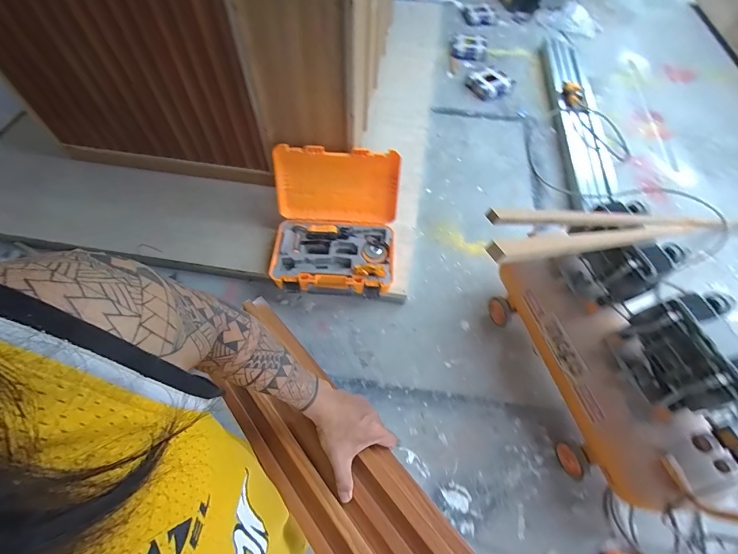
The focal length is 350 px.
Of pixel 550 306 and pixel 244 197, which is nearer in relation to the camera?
pixel 550 306

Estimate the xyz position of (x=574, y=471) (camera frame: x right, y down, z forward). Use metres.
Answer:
(0.718, 0.679, 1.219)

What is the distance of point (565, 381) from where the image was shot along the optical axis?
46.38 inches

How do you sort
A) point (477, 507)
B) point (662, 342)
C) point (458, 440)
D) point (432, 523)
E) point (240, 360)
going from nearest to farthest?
point (240, 360), point (432, 523), point (662, 342), point (477, 507), point (458, 440)

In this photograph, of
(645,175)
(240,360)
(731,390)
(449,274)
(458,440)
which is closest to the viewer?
(240,360)

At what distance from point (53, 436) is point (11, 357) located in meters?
0.037

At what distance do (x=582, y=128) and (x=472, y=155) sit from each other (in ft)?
2.379

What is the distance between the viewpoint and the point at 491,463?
4.297 ft

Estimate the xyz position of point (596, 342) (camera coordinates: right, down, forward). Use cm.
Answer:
(73.7, 21.3, 112.8)

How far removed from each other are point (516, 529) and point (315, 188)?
152.2 centimetres

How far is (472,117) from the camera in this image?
2.390 meters

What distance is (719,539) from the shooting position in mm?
1079

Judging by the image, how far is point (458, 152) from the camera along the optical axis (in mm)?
2273

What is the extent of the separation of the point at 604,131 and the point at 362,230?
1833 mm

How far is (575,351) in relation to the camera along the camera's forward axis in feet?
3.849

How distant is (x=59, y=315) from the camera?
0.156 metres

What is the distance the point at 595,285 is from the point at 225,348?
3.839 feet

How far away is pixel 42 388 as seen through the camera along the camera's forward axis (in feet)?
0.485

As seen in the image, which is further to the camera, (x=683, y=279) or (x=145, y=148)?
(x=145, y=148)

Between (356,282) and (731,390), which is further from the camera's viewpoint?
(356,282)

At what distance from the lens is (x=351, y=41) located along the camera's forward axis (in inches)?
53.75

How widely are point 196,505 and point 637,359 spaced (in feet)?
4.022

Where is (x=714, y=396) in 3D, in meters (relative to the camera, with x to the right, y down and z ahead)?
(0.846, 0.292, 0.853)
